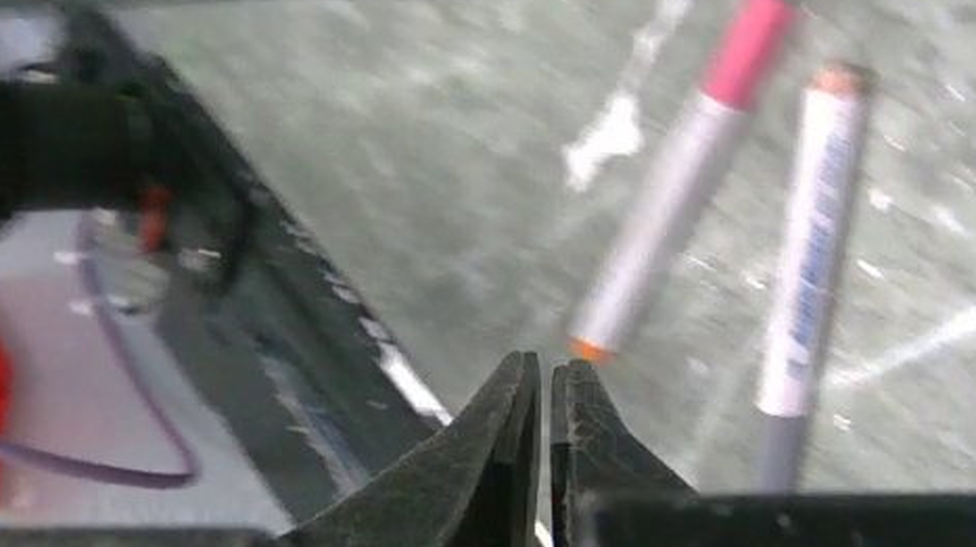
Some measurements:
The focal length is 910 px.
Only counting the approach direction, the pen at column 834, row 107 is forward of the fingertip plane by 3.8 in.
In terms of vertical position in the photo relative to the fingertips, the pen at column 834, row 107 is further up.
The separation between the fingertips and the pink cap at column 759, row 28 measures 5.5 in.
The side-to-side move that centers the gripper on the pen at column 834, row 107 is 2.7 in right.
